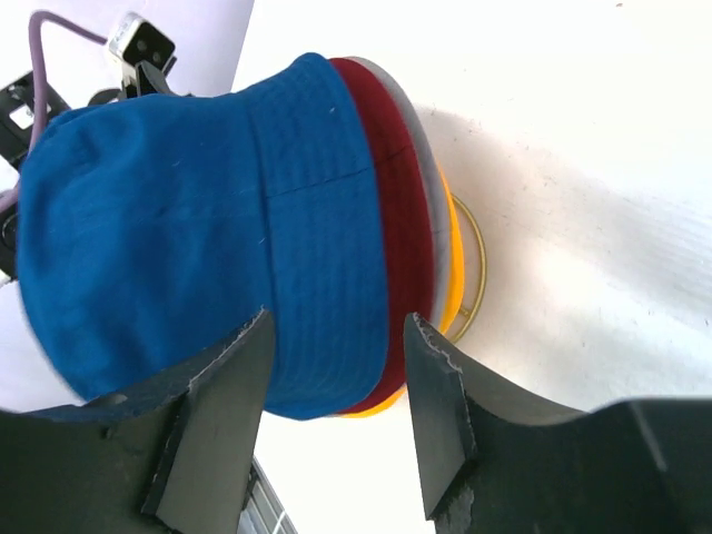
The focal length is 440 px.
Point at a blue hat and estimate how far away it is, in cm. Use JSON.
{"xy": [176, 216], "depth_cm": 18.0}
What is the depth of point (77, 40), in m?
0.552
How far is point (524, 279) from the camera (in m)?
0.292
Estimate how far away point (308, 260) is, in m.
0.190
